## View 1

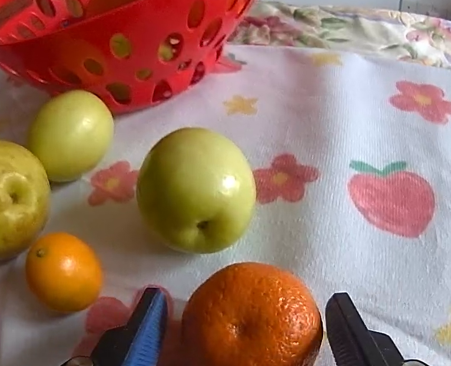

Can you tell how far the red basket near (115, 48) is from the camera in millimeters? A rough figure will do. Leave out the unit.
171
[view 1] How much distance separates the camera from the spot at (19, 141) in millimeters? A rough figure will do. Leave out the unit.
245
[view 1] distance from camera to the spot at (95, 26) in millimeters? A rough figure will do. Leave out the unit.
152
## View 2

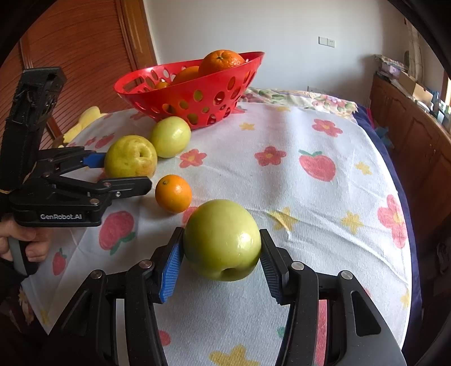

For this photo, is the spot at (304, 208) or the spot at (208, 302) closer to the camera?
spot at (208, 302)
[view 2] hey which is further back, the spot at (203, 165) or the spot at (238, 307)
spot at (203, 165)
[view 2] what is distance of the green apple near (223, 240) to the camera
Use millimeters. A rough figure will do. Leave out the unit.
86
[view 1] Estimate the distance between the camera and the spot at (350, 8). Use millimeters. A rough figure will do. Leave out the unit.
1000
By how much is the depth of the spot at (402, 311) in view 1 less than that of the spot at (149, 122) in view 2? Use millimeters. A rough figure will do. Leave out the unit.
172
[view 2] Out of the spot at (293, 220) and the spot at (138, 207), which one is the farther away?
spot at (138, 207)
